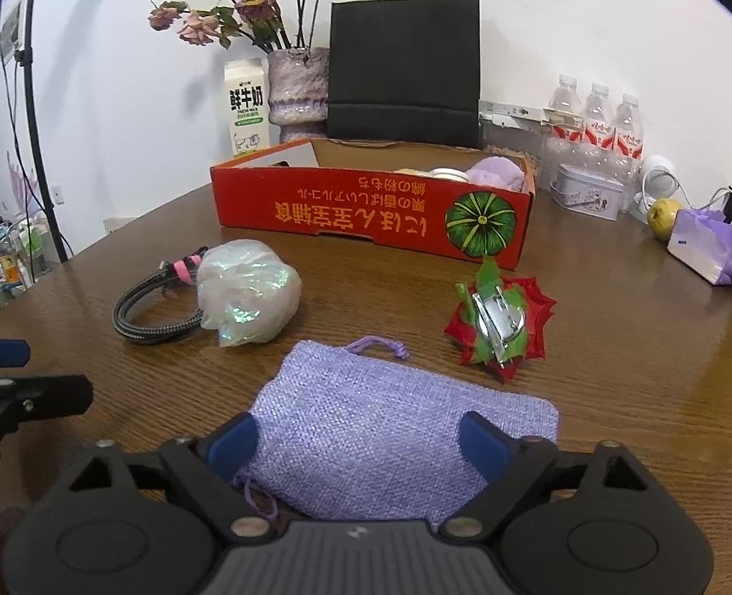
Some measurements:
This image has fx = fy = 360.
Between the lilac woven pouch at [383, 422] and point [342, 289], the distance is 135 mm.
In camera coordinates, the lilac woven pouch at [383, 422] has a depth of 152 mm.
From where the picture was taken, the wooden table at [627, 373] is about 189 mm away.
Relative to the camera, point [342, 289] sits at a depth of 270 mm.
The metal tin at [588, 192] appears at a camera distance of 467 mm.
